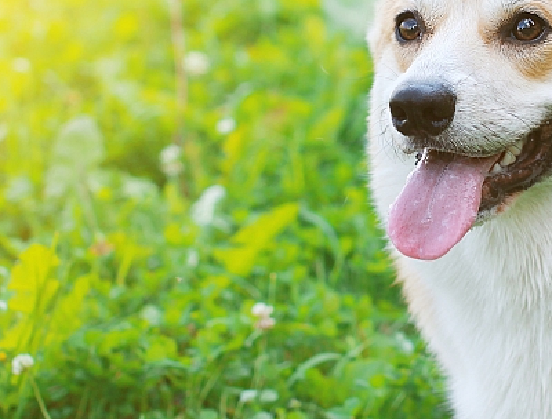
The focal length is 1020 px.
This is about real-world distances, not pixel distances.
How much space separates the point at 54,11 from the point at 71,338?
2446mm

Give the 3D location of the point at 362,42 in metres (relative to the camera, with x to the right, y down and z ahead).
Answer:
(0.36, -0.70, 4.26)

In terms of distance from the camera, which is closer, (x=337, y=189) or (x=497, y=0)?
(x=497, y=0)

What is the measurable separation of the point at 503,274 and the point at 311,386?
0.77m

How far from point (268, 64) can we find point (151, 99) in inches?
20.4

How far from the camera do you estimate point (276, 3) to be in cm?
459

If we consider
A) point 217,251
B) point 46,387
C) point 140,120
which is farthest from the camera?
point 140,120

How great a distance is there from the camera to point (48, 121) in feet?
12.9

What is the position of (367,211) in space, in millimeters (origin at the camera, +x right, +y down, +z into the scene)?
(314, 7, 3477)

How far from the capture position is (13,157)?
3751 mm

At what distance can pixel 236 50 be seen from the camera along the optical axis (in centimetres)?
450

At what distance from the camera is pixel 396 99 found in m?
2.16

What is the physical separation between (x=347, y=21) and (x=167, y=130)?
3.15ft

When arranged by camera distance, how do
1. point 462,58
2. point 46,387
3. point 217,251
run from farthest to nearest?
point 217,251, point 46,387, point 462,58

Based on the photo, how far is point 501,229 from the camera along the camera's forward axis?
2288mm

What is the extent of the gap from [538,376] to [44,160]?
6.93 feet

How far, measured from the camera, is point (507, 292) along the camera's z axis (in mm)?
2316

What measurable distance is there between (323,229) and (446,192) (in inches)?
48.7

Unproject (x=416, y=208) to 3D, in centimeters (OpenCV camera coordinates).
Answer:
(31, 0, 226)

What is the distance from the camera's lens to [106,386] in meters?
2.84

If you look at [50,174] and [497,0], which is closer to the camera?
[497,0]

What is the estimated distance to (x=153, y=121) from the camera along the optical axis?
157 inches

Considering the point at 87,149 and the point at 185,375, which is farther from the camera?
the point at 87,149
